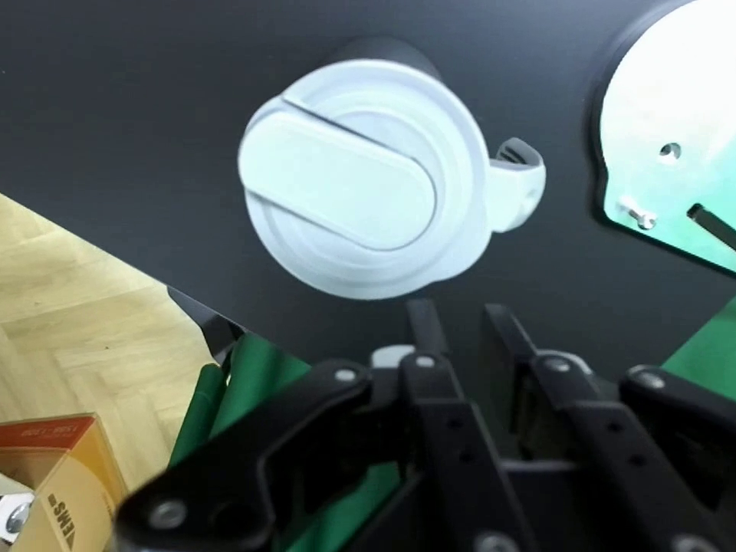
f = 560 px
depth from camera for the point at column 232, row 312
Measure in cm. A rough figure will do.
The camera is 49 centimetres from the point at column 232, row 312.
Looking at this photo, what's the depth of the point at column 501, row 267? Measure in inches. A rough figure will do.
The camera is 19 inches from the point at column 501, row 267.
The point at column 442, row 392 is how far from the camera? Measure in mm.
I'd estimate 115 millimetres.
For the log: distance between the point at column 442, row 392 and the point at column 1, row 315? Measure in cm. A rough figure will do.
Close to 154 centimetres.
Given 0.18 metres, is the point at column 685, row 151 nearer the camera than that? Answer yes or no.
no
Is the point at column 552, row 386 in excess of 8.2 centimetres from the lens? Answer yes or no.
yes
